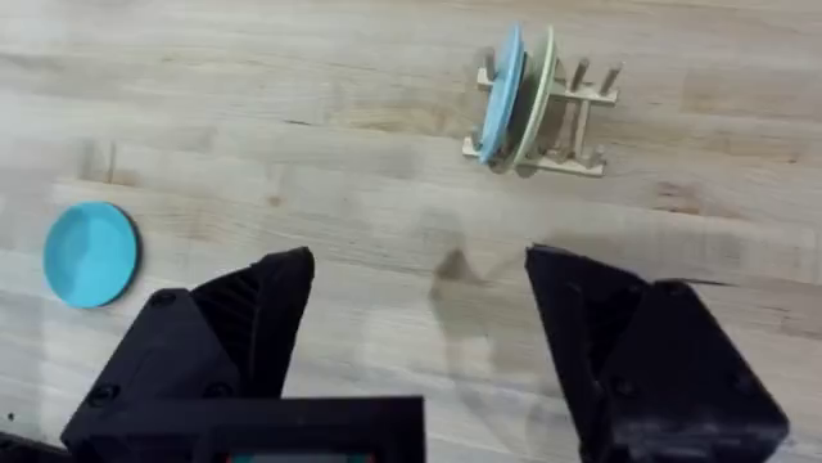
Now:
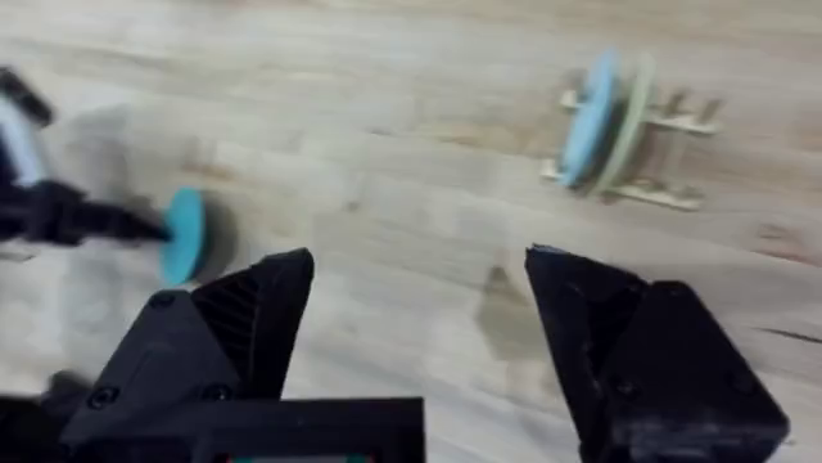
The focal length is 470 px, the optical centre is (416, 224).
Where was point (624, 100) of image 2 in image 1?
[535, 76]
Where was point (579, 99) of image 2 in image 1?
[492, 77]
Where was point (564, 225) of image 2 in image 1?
[487, 201]
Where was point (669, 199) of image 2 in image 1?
[579, 168]
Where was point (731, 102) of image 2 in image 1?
[626, 71]
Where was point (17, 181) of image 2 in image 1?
out of view
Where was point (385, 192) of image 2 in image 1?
[308, 183]
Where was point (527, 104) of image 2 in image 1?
[441, 85]
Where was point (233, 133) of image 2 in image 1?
[136, 134]
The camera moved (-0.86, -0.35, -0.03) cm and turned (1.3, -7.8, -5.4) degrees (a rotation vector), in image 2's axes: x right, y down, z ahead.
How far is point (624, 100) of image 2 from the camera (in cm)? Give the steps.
In image 1: (535, 76)
Lens distortion: small
With the camera's turn undone = (535, 76) rotated by (-1.3, 7.8, 5.4) degrees = (619, 96)
Parallax in x = 619 - 624 = -5 px, too small to triangulate
Estimated depth ≈ 42.1 cm
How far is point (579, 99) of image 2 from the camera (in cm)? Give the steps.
In image 1: (492, 77)
Lens distortion: small
With the camera's turn undone = (492, 77) rotated by (-1.3, 7.8, 5.4) degrees = (572, 95)
Parallax in x = 572 - 579 = -7 px, too small to triangulate
Estimated depth ≈ 43.6 cm
